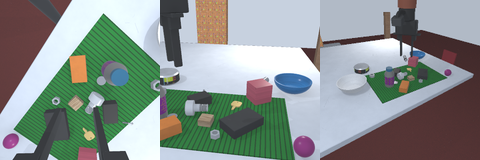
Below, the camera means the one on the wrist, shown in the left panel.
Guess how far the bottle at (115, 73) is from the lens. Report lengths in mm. 190 mm.
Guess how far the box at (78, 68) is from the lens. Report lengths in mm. 265 mm.
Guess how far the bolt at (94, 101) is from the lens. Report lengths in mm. 269 mm.
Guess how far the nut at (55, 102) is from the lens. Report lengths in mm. 314 mm.
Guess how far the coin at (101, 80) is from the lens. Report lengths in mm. 292 mm.
